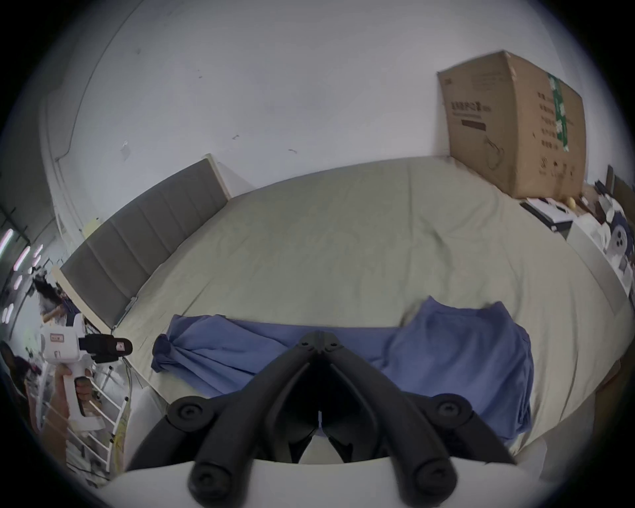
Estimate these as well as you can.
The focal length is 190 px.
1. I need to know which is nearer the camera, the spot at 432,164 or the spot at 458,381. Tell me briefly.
Closer: the spot at 458,381
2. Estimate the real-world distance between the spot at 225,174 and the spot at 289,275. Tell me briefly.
Somewhere around 1179 mm.
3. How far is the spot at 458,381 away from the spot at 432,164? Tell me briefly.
That's roughly 912 mm.
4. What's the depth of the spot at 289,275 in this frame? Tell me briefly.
About 399 mm.
